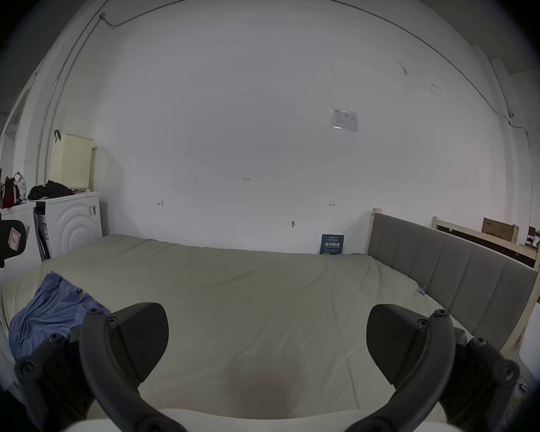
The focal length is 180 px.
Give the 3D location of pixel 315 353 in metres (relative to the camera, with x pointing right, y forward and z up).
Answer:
(0.125, 0.376, -0.369)

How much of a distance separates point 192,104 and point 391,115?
1.586m

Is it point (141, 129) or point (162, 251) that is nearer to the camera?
point (162, 251)

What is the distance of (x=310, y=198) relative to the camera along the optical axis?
1.206 m

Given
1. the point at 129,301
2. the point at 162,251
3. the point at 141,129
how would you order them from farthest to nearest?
the point at 141,129 > the point at 162,251 > the point at 129,301

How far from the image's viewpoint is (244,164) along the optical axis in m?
1.156

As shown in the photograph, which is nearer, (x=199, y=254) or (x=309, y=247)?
(x=199, y=254)

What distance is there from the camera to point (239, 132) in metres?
1.119

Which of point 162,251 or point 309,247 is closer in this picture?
point 162,251

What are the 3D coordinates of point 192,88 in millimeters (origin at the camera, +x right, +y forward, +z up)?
(-580, 1038, 969)

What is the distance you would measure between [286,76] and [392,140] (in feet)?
3.167

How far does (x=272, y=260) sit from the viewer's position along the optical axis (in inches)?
39.07

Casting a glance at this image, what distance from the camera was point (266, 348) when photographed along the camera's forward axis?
0.393 metres

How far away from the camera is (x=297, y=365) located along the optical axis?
1.112ft

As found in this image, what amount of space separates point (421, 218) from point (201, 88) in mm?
2152

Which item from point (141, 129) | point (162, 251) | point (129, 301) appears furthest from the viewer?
point (141, 129)

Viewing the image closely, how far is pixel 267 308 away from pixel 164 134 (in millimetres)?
1324

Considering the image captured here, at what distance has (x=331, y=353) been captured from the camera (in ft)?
1.217

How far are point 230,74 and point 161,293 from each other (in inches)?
56.48

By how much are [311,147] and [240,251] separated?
84.2cm

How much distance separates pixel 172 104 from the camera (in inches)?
41.47

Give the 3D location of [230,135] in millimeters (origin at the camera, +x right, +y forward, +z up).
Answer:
(-267, 1120, 554)

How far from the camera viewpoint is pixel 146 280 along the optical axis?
1.997ft
